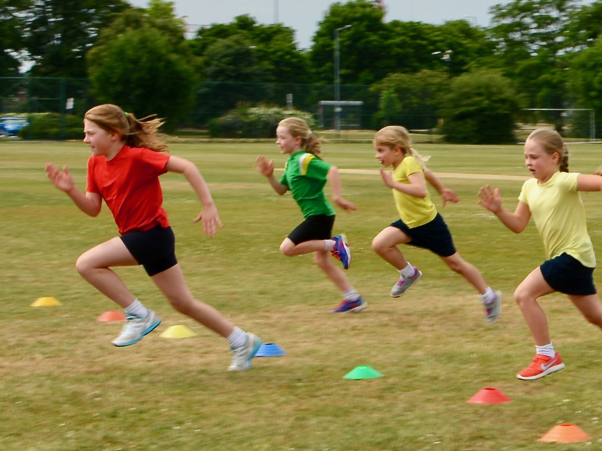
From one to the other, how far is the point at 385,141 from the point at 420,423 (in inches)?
124

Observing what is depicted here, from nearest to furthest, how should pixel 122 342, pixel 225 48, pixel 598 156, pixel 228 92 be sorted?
pixel 122 342, pixel 598 156, pixel 228 92, pixel 225 48

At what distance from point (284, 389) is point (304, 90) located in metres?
50.0

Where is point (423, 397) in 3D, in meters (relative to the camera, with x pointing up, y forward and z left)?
(-0.90, 4.93, -0.64)

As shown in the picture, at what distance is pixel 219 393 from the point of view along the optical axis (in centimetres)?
511

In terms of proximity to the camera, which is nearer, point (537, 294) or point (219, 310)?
point (537, 294)

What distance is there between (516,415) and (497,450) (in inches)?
21.6

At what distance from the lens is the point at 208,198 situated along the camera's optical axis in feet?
17.4

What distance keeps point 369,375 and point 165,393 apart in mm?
1134

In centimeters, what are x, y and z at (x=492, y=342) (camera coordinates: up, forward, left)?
(-77, 623, -126)

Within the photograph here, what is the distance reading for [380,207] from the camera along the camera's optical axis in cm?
1523

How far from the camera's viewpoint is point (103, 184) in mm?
5635

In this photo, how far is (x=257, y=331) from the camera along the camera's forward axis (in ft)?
21.9

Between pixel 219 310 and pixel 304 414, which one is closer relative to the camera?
pixel 304 414

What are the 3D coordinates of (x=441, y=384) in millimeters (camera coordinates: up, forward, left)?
(-868, 5183, -767)

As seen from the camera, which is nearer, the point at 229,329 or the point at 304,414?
the point at 304,414

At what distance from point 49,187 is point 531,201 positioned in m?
15.4

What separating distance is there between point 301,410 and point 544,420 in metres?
1.18

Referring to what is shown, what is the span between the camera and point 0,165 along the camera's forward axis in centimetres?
2651

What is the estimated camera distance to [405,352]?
5.96m

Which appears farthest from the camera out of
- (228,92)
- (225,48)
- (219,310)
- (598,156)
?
(225,48)

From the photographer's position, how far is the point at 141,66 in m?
48.9

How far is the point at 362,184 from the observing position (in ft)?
65.3
